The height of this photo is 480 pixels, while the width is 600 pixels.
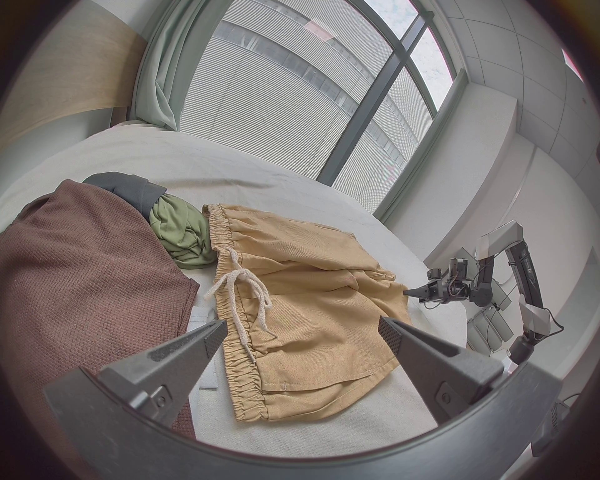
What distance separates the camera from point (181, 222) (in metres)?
0.190

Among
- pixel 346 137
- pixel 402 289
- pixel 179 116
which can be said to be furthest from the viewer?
pixel 346 137

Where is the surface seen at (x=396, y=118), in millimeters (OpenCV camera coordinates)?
(980, -1238, 1233)

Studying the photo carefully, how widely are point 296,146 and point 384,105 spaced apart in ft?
3.167

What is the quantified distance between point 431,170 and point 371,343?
218.6 cm

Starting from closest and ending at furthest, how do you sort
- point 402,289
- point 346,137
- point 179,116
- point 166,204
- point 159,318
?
1. point 159,318
2. point 166,204
3. point 402,289
4. point 179,116
5. point 346,137

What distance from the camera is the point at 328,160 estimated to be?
1.398m

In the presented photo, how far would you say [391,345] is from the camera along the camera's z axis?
0.071m

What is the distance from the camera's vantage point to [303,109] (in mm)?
989

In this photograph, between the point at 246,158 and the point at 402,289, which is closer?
the point at 402,289

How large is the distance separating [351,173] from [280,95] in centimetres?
98.8

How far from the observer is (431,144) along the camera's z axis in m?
1.373

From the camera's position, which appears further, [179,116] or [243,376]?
[179,116]

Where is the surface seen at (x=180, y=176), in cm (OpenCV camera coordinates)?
(-29.1, -15.7, 32.4)

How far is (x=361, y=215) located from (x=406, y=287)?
752 mm

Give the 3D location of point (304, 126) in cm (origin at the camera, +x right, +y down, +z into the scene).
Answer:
(3.9, -88.4, 108.5)

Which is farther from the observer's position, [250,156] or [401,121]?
[401,121]

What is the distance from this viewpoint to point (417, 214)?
1.663 m

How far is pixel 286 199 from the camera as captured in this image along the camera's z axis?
0.559 meters

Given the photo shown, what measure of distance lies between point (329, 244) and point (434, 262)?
7.794 ft

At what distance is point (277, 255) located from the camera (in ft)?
0.705

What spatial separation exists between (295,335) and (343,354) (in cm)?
8.0

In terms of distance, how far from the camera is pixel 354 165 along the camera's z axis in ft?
4.842
